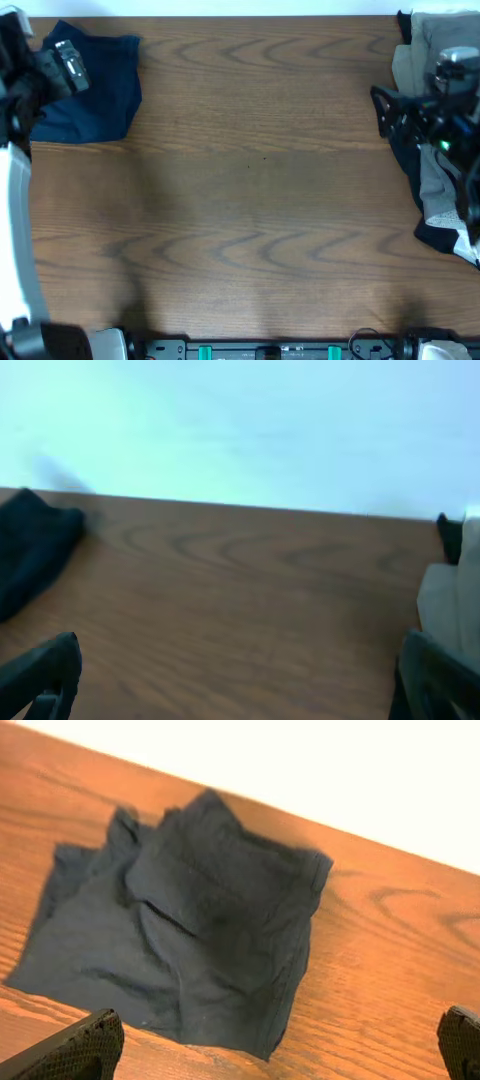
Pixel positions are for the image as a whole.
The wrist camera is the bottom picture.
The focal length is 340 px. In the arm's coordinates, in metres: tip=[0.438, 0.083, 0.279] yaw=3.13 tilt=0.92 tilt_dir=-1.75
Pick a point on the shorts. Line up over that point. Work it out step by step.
Shorts: at (186, 916)
Going straight down, the gripper lands at: (220, 1054)
Offset right in the picture ≈ -0.050 m
Offset up in the picture ≈ 0.133 m
Picture right, in the arm's axes = (cos(yaw), sin(yaw)) = (cos(3.13), sin(3.13)) = (-1.000, 0.012)
Picture up, in the arm's axes = (-sin(yaw), cos(yaw)) = (-0.012, -1.000)
Move = offset right × picture right + offset up × picture up = -0.050 × (-1.000, 0.012) + 0.133 × (-0.012, -1.000) = (0.048, -0.134) m
Goal = tip + move = (0.438, 0.083) + (0.048, -0.134) = (0.486, -0.051) m
Distance to move = √(0.048² + (-0.134)²) = 0.142 m
Lined up before moving (within 0.02 m)? 0.142 ≥ 0.02, so no
